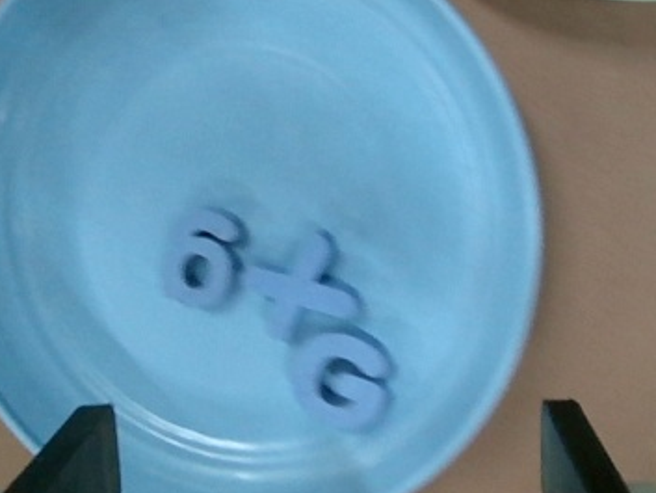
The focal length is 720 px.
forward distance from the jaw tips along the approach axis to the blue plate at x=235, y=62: 9 centimeters
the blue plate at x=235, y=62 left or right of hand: left
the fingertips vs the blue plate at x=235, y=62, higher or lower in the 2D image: lower
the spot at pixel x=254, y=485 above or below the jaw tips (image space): below
